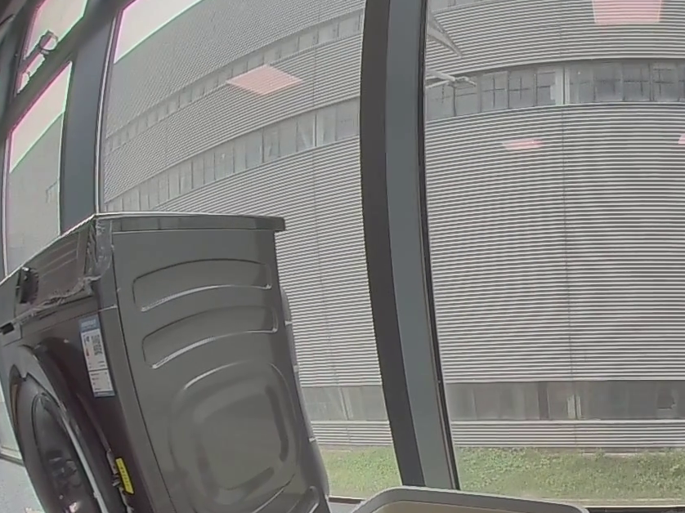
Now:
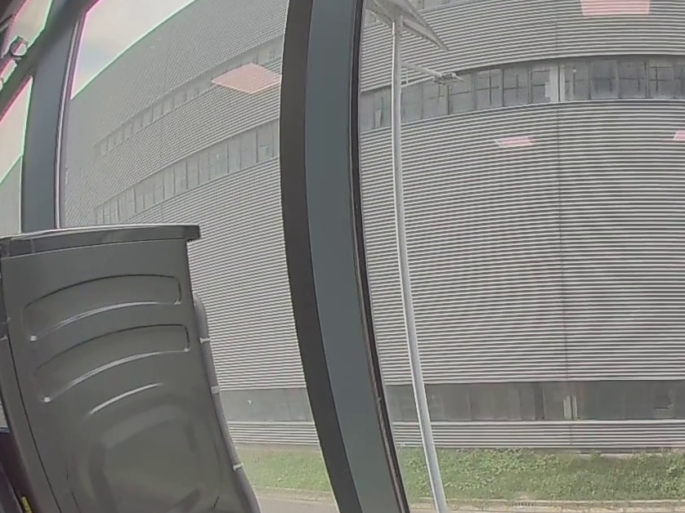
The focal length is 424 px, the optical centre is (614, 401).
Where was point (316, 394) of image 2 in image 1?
[389, 378]
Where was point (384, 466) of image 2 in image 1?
[441, 442]
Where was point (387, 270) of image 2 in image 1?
[451, 266]
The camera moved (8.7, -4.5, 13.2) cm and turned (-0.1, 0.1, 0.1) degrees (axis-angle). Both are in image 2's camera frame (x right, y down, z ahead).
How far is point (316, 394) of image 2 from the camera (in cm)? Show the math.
In image 1: (389, 378)
Lens distortion: too large to triangulate
Estimated depth ≈ 71.9 cm
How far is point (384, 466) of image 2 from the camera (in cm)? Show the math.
In image 1: (441, 442)
Lens distortion: too large to triangulate
Estimated depth ≈ 89.3 cm
